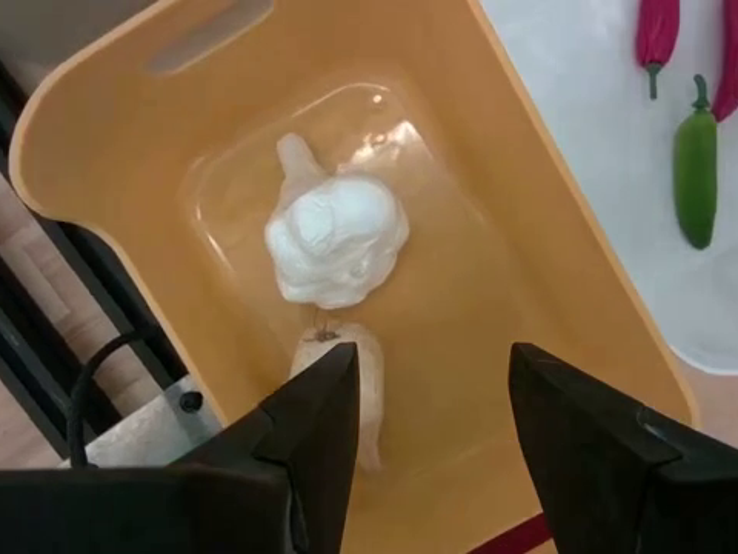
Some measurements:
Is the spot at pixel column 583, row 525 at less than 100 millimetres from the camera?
Yes

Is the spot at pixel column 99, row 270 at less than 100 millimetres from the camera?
No

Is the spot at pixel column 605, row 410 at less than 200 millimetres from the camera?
Yes

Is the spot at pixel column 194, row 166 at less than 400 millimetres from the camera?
Yes

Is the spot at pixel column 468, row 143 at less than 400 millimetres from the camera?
Yes

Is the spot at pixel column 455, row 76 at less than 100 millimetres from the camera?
No

